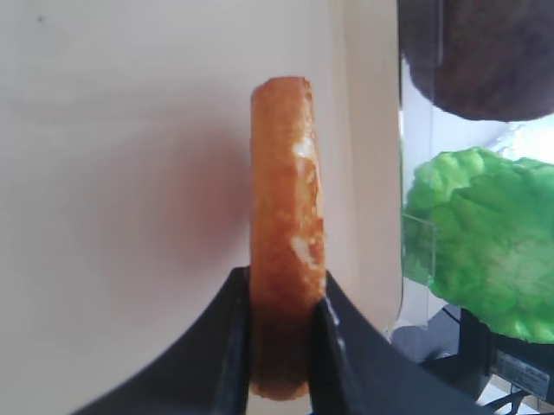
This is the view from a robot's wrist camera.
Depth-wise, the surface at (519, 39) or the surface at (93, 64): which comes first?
the surface at (93, 64)
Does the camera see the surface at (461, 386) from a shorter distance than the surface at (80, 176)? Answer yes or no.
no
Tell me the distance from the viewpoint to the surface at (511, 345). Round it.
41 centimetres
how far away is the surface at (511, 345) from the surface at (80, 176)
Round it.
43 centimetres
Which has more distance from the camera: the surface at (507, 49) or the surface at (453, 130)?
the surface at (453, 130)
